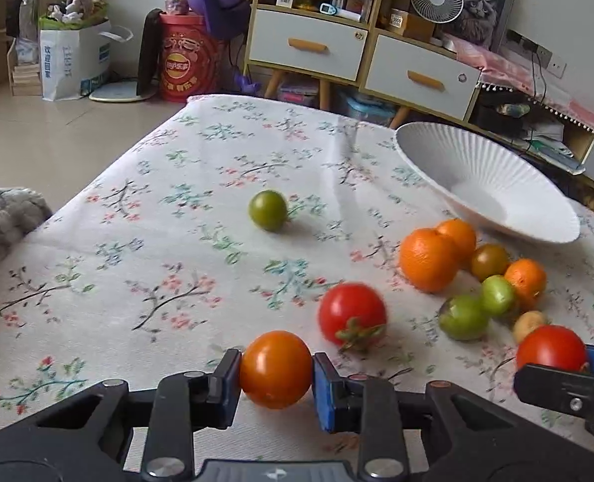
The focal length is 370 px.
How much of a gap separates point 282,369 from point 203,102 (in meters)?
0.393

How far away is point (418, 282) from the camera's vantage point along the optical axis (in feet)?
0.760

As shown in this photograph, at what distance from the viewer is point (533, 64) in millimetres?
1135

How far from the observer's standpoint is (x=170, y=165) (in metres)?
0.306

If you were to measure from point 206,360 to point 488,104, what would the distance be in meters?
1.278

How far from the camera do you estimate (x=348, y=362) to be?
0.613 feet

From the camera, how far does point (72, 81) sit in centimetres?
120.0

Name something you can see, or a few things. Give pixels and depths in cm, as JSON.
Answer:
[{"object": "orange tomato", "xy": [276, 369], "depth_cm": 13.1}]

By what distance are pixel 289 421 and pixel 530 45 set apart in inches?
64.06

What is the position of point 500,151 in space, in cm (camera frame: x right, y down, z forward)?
(25.0, -11.4, 39.9)

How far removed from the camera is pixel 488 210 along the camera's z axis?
34.5 centimetres

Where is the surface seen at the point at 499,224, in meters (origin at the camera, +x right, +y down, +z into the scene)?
(0.153, -0.015, 0.251)

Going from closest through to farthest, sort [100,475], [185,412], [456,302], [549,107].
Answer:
[100,475] < [185,412] < [456,302] < [549,107]

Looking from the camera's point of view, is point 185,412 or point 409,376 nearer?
point 185,412

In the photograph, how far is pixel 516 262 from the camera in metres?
0.245

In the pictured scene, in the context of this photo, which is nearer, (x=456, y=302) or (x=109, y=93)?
(x=456, y=302)

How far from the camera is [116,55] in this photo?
4.394 feet

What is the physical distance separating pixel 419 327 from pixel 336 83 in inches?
46.50
